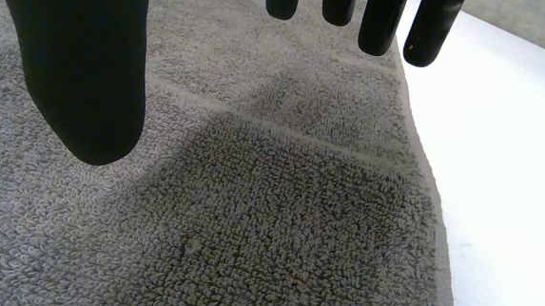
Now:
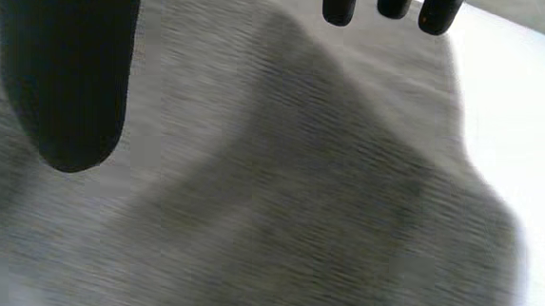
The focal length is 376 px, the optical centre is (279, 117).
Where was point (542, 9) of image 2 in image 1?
out of view
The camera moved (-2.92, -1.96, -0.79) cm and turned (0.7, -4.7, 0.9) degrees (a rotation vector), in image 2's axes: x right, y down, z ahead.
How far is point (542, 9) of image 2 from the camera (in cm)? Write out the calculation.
Same point in image 1: out of view, so can't triangulate
Depth by eye ≈ 55.2 cm
